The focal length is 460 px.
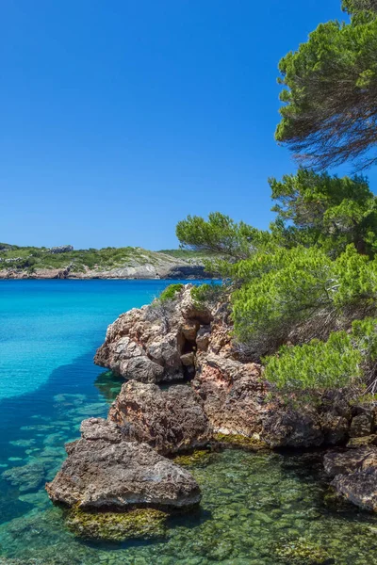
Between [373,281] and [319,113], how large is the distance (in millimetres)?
6083

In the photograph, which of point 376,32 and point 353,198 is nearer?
point 376,32

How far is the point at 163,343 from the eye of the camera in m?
18.4

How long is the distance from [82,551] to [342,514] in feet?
13.5

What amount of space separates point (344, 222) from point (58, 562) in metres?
9.38

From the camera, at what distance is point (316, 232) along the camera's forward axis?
12.2 m

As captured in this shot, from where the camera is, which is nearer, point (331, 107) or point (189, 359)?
point (331, 107)

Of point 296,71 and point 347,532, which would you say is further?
point 296,71

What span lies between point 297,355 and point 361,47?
6462 mm

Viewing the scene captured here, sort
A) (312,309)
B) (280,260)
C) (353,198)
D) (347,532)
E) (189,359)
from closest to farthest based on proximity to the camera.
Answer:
(347,532)
(312,309)
(280,260)
(353,198)
(189,359)

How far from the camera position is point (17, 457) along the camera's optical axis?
1059 cm

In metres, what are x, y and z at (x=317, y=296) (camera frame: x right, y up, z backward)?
(2.27, -0.24, -8.05)

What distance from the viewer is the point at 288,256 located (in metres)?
10.0

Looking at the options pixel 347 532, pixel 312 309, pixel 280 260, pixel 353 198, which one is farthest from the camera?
pixel 353 198

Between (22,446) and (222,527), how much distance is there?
20.6 feet

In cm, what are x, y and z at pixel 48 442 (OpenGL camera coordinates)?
(-355, -406, -1162)

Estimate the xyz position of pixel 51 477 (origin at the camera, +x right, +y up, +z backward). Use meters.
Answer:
(-2.81, -4.00, -9.36)

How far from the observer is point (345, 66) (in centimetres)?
984

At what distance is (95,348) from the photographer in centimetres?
2756

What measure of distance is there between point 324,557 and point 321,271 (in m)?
4.42

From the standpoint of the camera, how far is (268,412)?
35.9 ft

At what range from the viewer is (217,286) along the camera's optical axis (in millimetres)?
16125

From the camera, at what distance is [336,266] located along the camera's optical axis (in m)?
8.05
